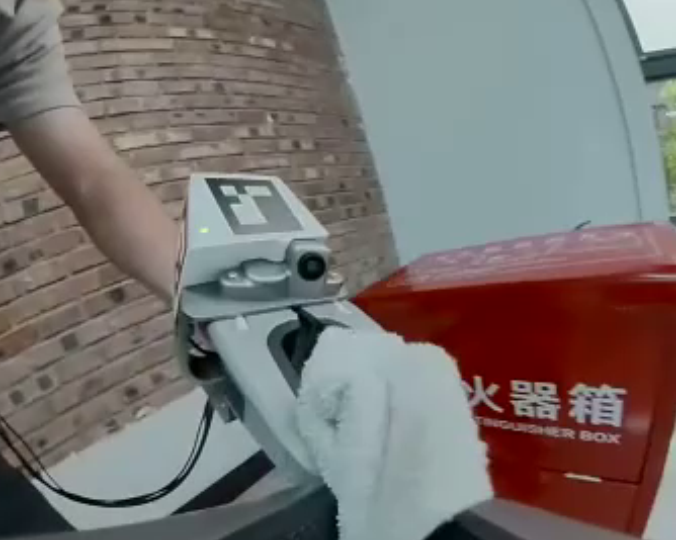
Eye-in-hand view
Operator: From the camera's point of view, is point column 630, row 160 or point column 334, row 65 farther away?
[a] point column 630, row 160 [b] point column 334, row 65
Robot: [b] point column 334, row 65
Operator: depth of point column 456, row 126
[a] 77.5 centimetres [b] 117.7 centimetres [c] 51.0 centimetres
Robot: [b] 117.7 centimetres
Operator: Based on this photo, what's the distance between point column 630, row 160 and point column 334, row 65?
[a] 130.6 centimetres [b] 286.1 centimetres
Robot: [a] 130.6 centimetres
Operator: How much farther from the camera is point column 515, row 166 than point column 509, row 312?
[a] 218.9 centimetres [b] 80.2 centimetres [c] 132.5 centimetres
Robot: [b] 80.2 centimetres
